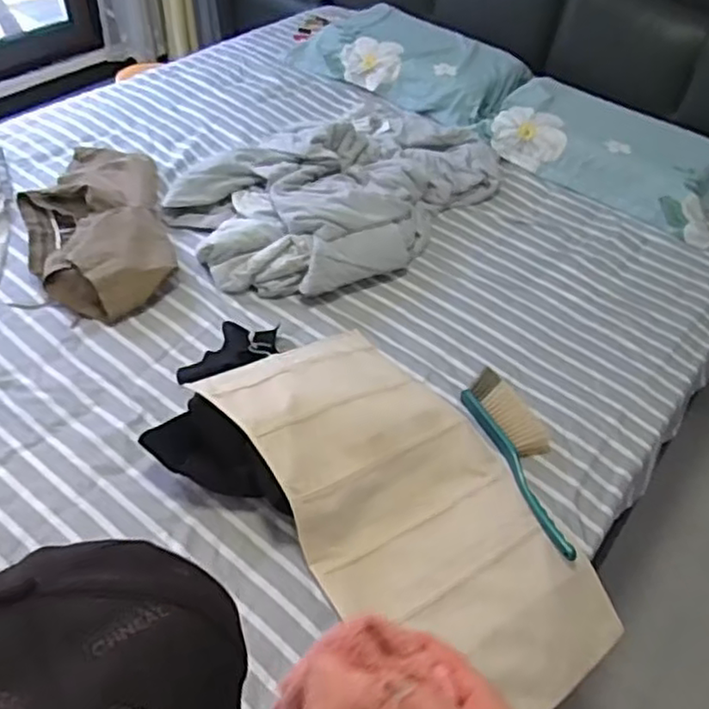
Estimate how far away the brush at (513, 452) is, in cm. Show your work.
Edge pixels: (468, 387), (576, 558)
Real size across the line of sight ≈ 35.3 cm
Size in pixels = √((576 - 468)² + (558 - 387)²) = 202 px
Focal length ≈ 680 px
Depth = focal length × real size / size in pixels = 680 × 35.3 / 202 = 118.8 cm
